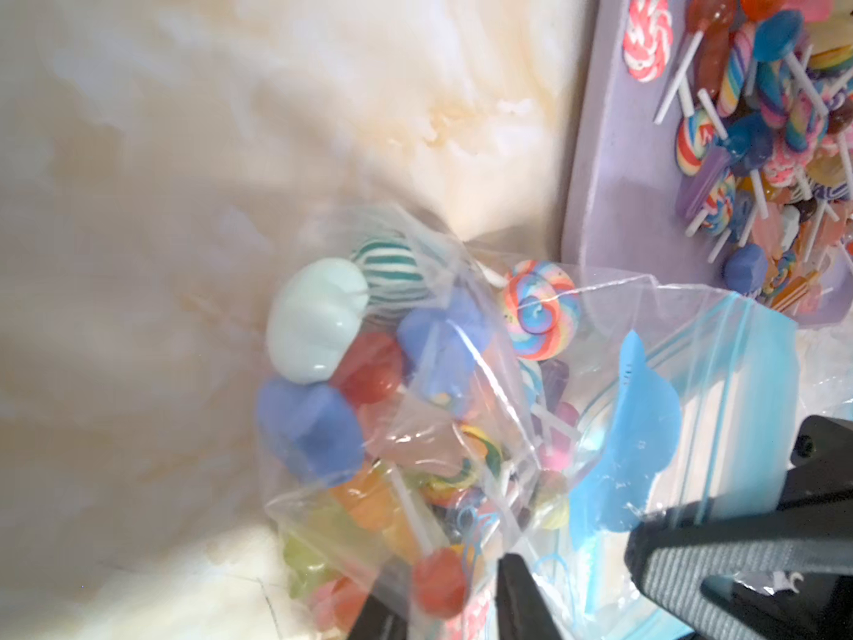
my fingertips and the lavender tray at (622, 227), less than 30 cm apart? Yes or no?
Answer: Yes
